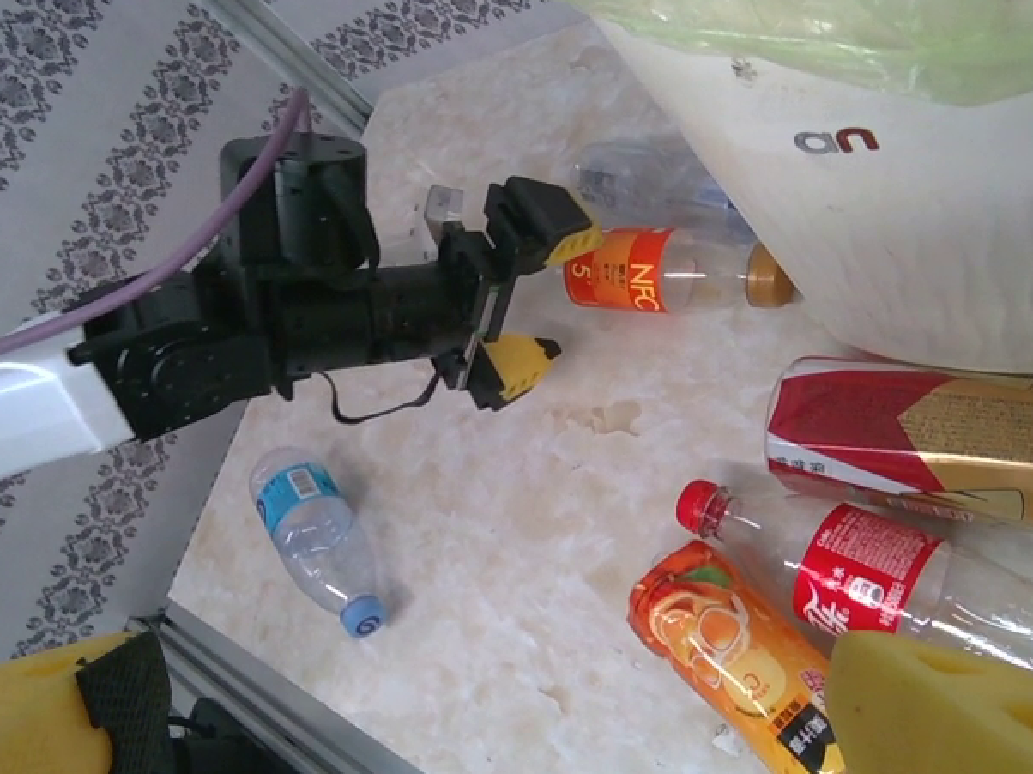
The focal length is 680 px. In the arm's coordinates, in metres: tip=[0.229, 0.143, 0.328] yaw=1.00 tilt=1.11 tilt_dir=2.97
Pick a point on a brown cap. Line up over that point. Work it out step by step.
Brown cap: pixel (769, 290)
Spot straight below the gripper: (908, 753)
Gap right in the image ≈ -0.001 m
Gap up in the image ≈ 0.251 m
Image right, in the arm's axes = (cos(yaw), sin(yaw)) = (cos(1.00), sin(1.00)) = (0.540, 0.841)
Image up, in the arm's axes = (-sin(yaw), cos(yaw)) = (-0.841, 0.540)
Move = gap right · image right + gap up · image up = -0.001 · (0.540, 0.841) + 0.251 · (-0.841, 0.540) = (-0.212, 0.135) m
Goal = tip + move = (0.229, 0.143) + (-0.212, 0.135) = (0.017, 0.278) m
Length of the move = √((-0.212)² + 0.135²) = 0.251 m
Lined up before moving (within 0.02 m)? 0.251 ≥ 0.02, so no
